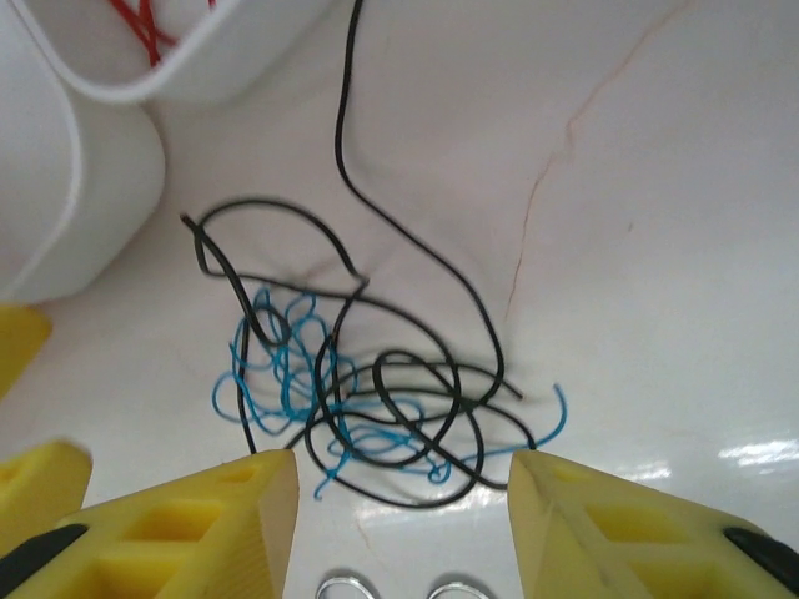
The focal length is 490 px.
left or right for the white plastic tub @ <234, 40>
left
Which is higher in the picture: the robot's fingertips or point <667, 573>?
the robot's fingertips
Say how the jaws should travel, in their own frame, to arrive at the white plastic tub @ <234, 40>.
69 mm left, 77 mm up, 154 mm forward
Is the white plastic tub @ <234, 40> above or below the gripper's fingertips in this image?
above
